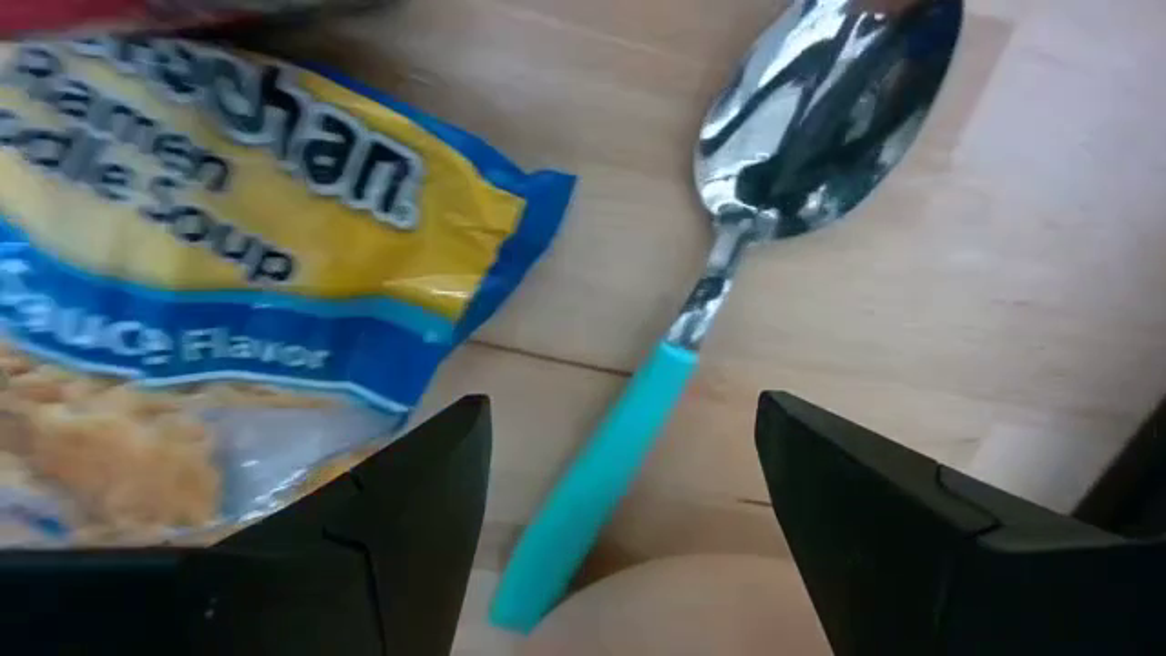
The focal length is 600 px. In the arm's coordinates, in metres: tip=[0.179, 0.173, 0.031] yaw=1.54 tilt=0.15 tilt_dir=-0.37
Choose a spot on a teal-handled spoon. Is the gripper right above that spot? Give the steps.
Teal-handled spoon: pixel (629, 429)
Spot straight below the gripper: (632, 318)
Error right in the picture: about 0.001 m
Error up in the picture: about -0.026 m
Picture right, in the arm's axes = (cos(yaw), sin(yaw)) = (cos(1.54), sin(1.54)) = (0.031, 1.000)
Picture up, in the arm's axes = (-sin(yaw), cos(yaw)) = (-1.000, 0.031)
Move = error right * picture right + error up * picture up = 0.001 * (0.031, 1.000) + (-0.026) * (-1.000, 0.031) = (0.026, 0.000) m
New position = tip + move = (0.179, 0.173) + (0.026, 0.000) = (0.205, 0.173) m
Distance to move = sqrt(0.026^2 + 0.000^2) = 0.026 m
Lined up (within 0.02 m)? 0.026 >= 0.02, so no
